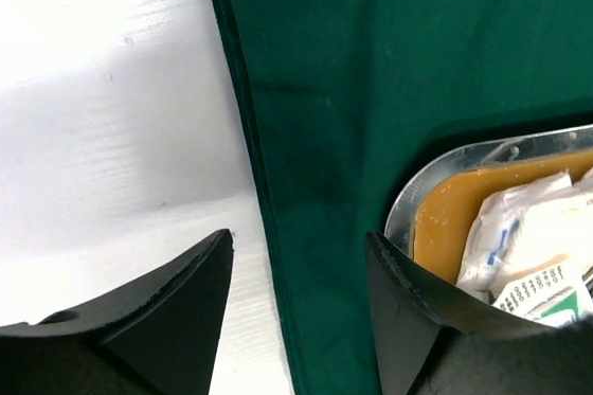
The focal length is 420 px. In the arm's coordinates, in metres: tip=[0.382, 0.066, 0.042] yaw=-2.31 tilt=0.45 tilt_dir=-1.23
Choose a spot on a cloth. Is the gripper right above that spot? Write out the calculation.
Cloth: pixel (382, 51)
Going straight down, the gripper lands at: (287, 200)
Offset right in the image: about 0.037 m
Offset up in the image: about 0.059 m
Image right, in the arm's axes = (cos(yaw), sin(yaw)) = (cos(-2.31), sin(-2.31)) = (-0.674, -0.739)
Image up, in the arm's axes = (-sin(yaw), cos(yaw)) = (0.739, -0.674)
Move = offset right * image right + offset up * image up = 0.037 * (-0.674, -0.739) + 0.059 * (0.739, -0.674) = (0.019, -0.067) m
Target = tip + move = (0.382, 0.066) + (0.019, -0.067) = (0.401, -0.001) m
Distance to move = sqrt(0.019^2 + (-0.067)^2) = 0.070 m
Lined up (within 0.02 m)? 0.070 >= 0.02, so no
